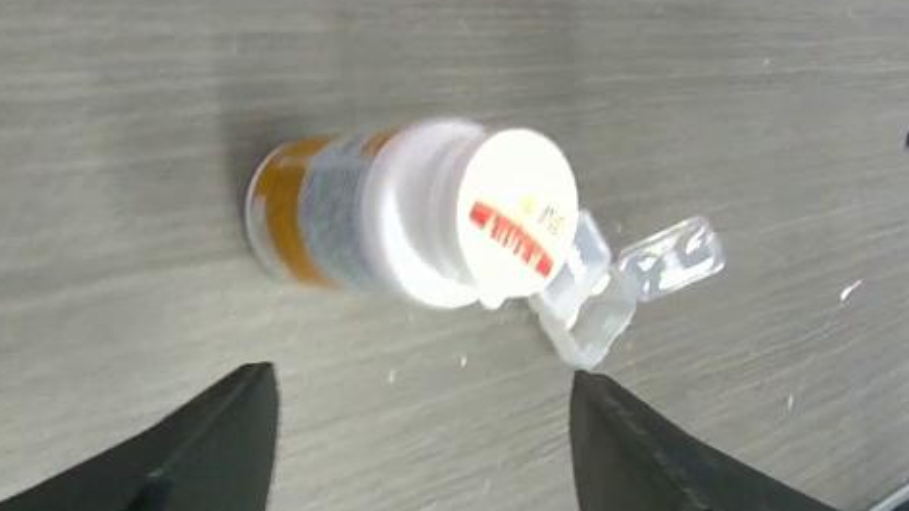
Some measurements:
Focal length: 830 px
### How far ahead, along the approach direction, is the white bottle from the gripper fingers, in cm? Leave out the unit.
6

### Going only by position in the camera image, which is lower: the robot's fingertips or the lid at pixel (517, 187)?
the robot's fingertips

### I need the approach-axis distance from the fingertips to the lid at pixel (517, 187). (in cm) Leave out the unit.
6

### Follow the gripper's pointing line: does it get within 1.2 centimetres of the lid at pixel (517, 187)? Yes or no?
no

